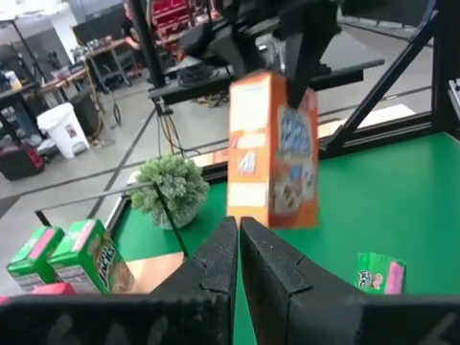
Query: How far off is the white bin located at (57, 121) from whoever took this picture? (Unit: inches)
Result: 141.5in
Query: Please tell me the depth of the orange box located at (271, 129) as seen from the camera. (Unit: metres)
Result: 0.235m
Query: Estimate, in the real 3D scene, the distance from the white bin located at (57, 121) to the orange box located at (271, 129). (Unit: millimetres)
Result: 3870mm
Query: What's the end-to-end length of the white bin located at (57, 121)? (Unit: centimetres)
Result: 62.6cm
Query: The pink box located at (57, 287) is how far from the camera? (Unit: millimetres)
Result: 320mm
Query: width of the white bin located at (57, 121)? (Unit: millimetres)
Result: 349mm
